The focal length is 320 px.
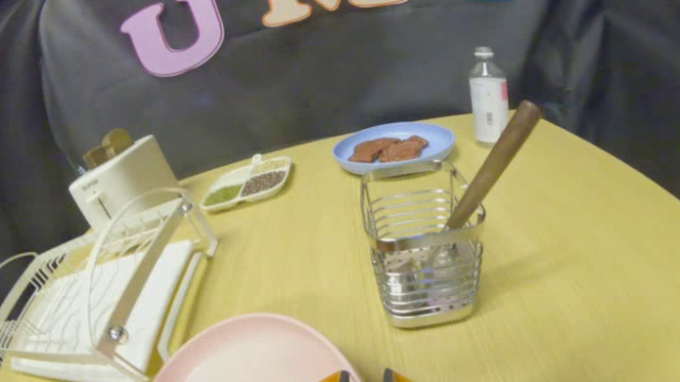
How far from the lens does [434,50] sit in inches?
27.17

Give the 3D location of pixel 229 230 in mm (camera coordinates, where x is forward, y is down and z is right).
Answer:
(432, 57, -157)

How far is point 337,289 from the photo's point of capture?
0.270 metres

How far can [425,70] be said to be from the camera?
0.718 metres

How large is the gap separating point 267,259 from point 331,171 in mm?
231

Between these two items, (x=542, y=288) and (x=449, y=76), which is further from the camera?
(x=449, y=76)

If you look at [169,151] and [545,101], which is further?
[169,151]

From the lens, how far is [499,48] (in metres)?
0.650

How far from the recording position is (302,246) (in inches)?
13.69

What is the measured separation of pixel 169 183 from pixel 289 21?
50.9 centimetres

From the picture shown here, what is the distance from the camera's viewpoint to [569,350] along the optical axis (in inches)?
5.88

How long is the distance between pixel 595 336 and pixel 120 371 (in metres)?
0.366

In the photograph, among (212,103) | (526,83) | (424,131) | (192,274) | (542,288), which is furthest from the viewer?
(212,103)

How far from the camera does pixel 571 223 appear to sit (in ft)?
0.881

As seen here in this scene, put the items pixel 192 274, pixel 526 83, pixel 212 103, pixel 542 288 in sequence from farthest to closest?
1. pixel 212 103
2. pixel 526 83
3. pixel 192 274
4. pixel 542 288

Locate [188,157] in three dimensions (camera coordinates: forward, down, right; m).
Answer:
(0.849, -0.128, -0.433)

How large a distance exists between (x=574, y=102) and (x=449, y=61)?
1.155 ft

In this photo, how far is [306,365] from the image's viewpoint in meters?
0.174

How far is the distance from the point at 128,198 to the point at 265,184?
22.9 centimetres

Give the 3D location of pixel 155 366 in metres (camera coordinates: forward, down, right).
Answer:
(0.219, 0.173, -0.181)

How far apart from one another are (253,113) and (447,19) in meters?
0.552

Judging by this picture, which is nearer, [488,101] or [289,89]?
[488,101]

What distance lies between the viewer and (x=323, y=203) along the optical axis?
428 mm
